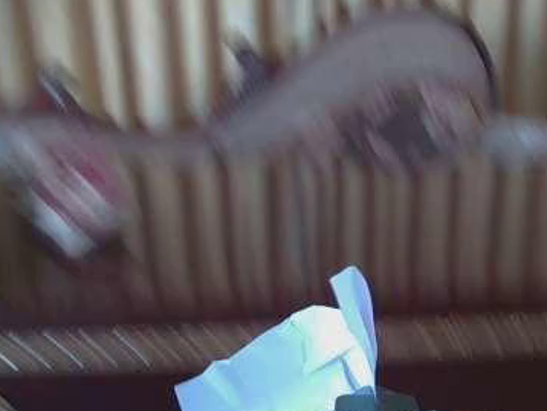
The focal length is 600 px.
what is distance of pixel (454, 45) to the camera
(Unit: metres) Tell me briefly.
The distance between the lens and pixel (454, 45) is 1.83m.

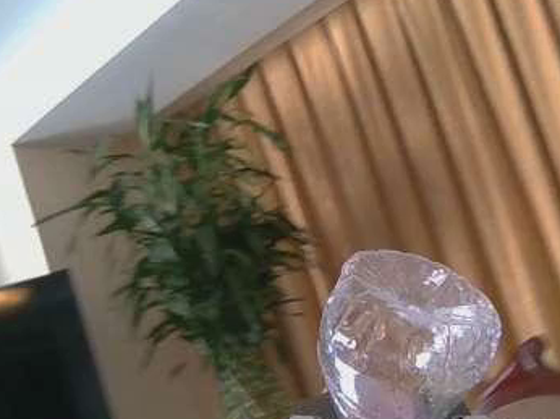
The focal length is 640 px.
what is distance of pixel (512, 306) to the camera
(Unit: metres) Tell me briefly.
The distance between the lens and pixel (512, 306) is 2.30m.

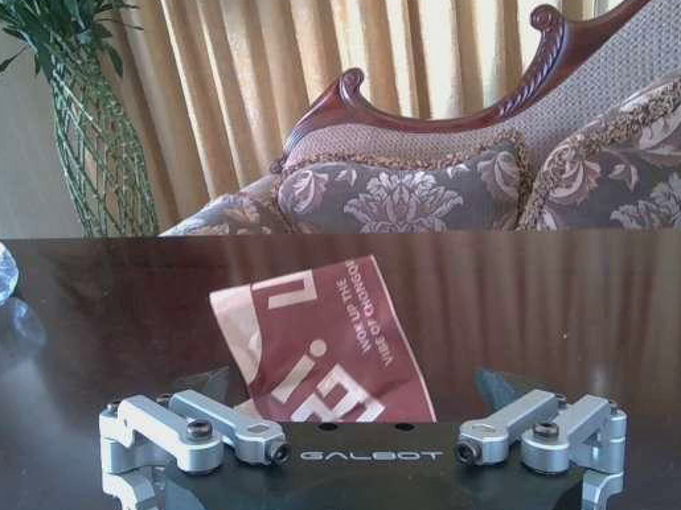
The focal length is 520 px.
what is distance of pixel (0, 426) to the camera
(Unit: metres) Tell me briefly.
The distance between the lens and pixel (0, 426) is 0.27m.

